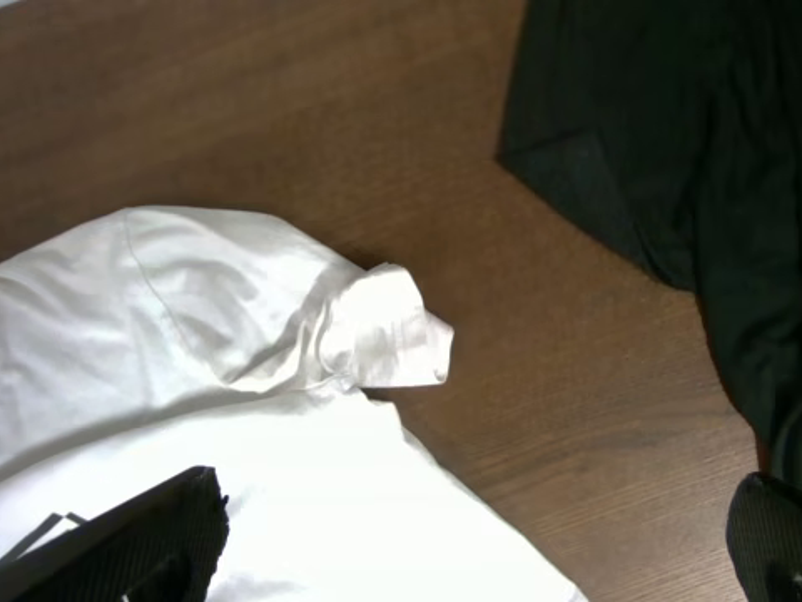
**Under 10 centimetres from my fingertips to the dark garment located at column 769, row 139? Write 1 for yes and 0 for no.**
0

